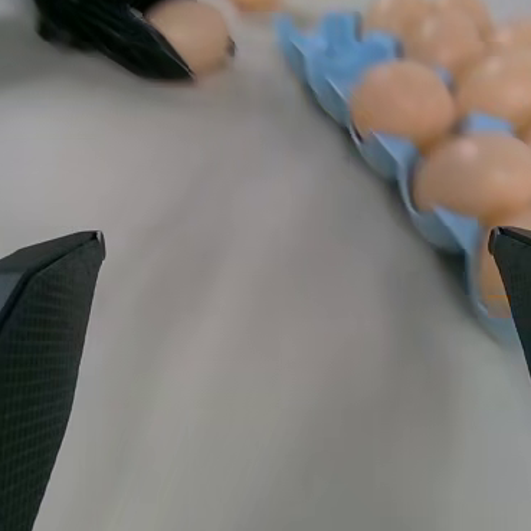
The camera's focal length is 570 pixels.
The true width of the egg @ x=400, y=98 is 1.7 in.
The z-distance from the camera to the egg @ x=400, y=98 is 9.2 in.
